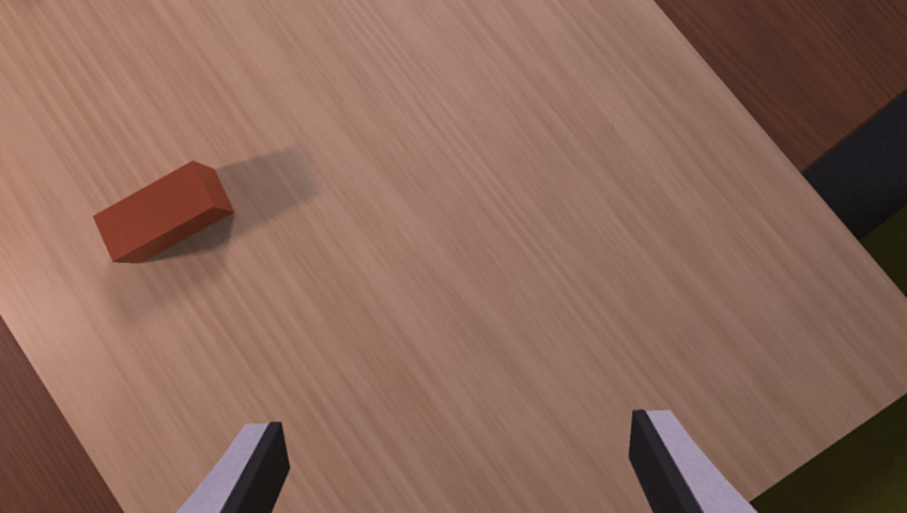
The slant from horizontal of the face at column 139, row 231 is 0 deg.
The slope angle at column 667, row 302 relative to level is 0 deg.
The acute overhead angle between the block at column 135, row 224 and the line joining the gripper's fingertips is 25 deg.
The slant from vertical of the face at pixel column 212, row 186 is 0 deg.
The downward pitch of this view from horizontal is 83 deg.
